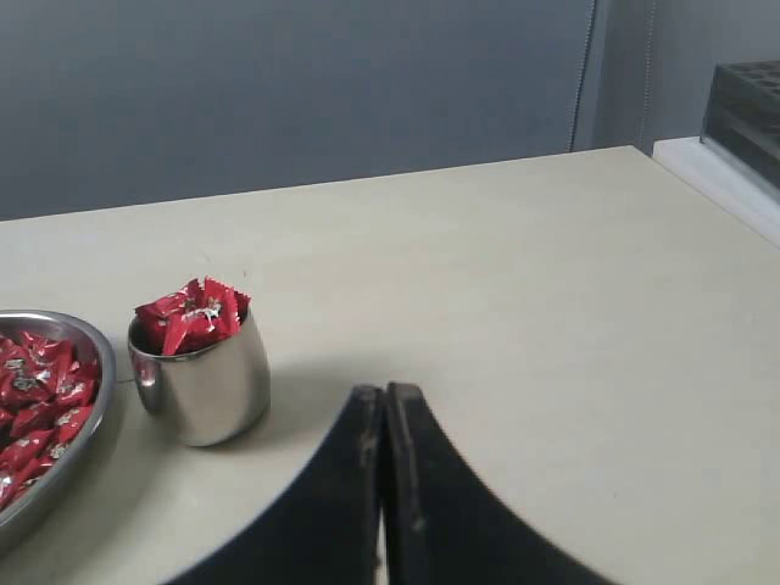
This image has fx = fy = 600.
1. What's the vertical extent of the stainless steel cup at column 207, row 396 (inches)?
~2.9 inches
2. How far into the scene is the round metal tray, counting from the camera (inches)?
~11.3 inches
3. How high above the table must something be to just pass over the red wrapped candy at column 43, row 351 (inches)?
~1.1 inches
